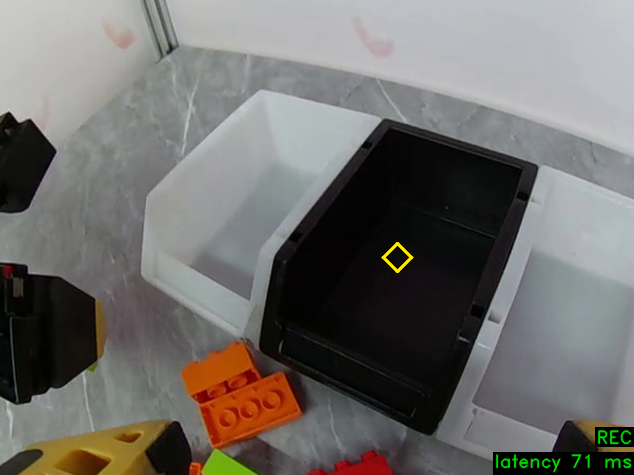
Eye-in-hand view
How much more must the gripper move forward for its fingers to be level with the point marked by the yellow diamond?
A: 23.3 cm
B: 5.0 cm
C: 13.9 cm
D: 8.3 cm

A

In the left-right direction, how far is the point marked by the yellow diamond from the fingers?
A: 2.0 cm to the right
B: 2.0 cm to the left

A

